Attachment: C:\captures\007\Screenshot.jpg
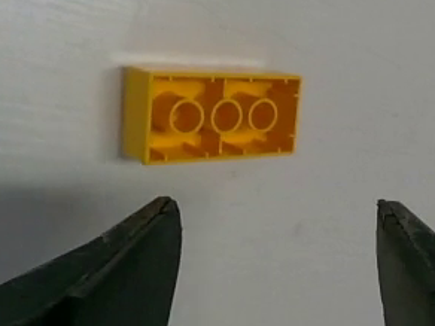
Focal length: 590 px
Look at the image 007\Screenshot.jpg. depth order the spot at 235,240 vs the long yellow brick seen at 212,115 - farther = spot at 235,240
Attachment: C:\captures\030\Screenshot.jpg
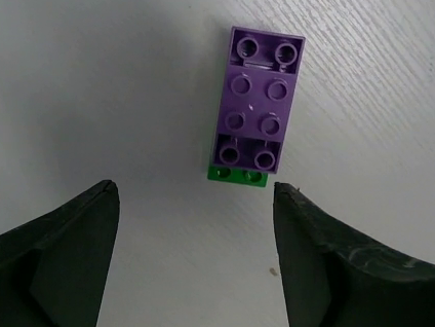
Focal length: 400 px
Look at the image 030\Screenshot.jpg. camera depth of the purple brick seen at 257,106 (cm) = 17.9
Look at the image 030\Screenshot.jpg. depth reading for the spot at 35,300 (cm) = 8.1
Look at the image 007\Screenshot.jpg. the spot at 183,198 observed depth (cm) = 23.7
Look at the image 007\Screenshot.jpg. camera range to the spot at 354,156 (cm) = 28.1
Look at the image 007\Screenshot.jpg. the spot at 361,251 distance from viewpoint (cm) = 30.1
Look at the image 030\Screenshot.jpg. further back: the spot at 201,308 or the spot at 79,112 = spot at 201,308
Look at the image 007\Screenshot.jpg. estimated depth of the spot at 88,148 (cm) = 21.3
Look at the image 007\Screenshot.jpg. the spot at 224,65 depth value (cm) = 23.2
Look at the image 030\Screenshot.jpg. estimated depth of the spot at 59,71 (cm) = 20.2
